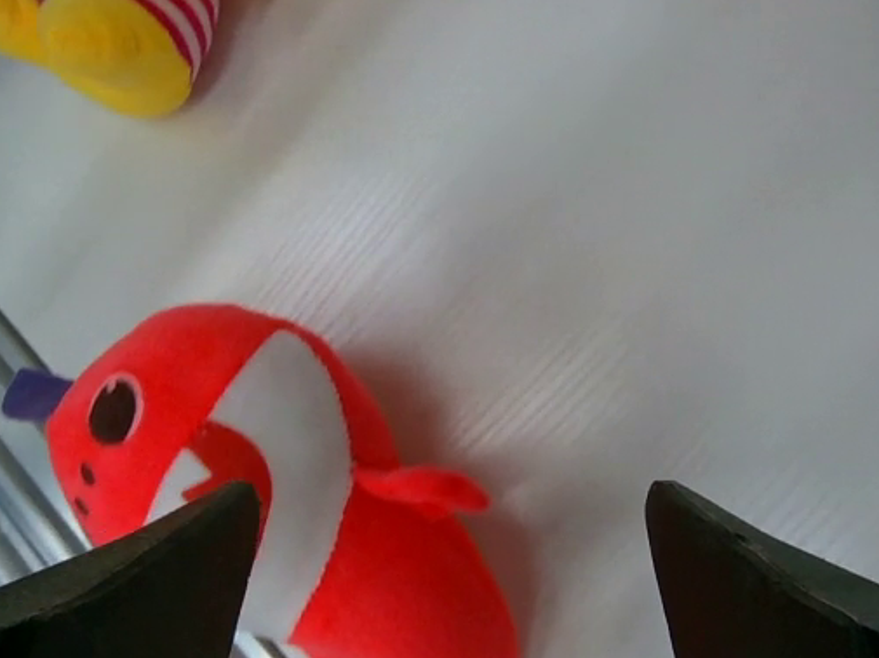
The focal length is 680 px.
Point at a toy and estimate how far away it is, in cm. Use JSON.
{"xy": [211, 397], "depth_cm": 21.0}
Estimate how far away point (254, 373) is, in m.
0.216
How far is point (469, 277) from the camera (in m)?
0.287
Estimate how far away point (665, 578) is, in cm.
13.5
